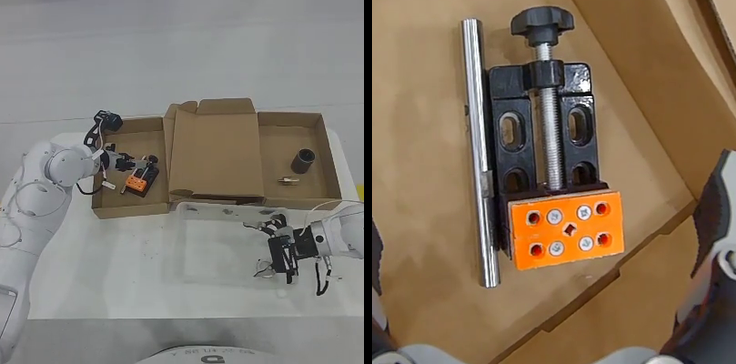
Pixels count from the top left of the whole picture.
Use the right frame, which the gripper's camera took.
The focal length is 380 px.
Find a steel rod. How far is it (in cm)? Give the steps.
Position in the image: (477, 152)
Opposite edges: (469, 19), (490, 287)
Apparent size = √((490 - 469)² + (287 - 19)²) = 269 px
True size ≈ 15.0 cm
Distance = focal length · true size / apparent size = 380 · 15.0 / 269 = 21.2 cm
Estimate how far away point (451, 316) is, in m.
0.221
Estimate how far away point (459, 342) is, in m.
0.222
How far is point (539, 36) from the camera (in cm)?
19.4
